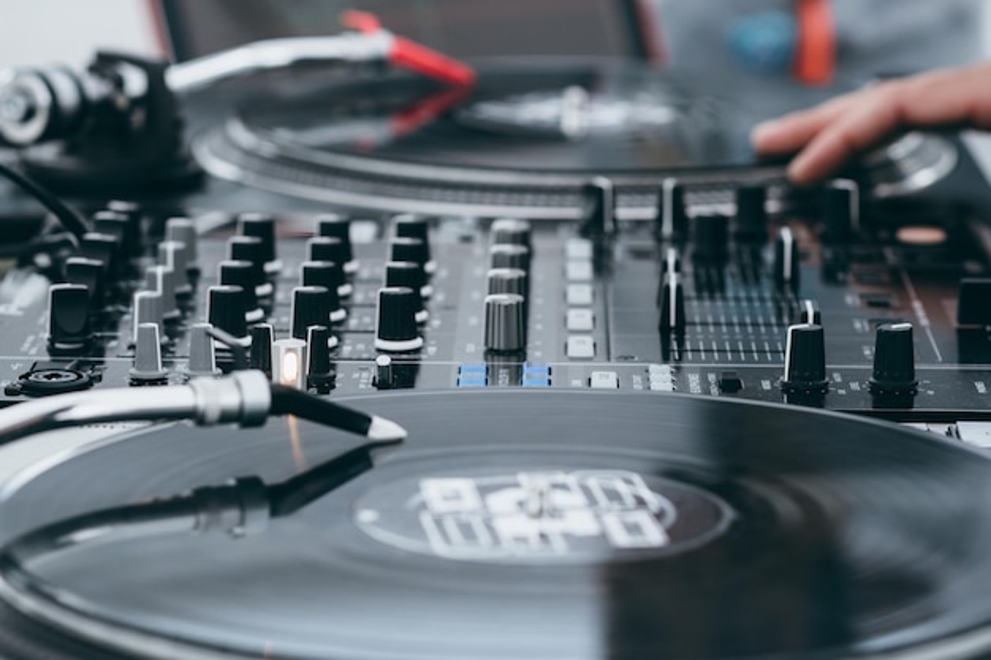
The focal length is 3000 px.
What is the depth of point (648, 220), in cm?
113.1
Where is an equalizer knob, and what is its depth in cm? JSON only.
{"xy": [893, 360], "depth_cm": 89.4}
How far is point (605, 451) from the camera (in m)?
0.780
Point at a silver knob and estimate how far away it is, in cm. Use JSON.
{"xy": [504, 323], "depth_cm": 92.9}
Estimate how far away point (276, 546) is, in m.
0.712
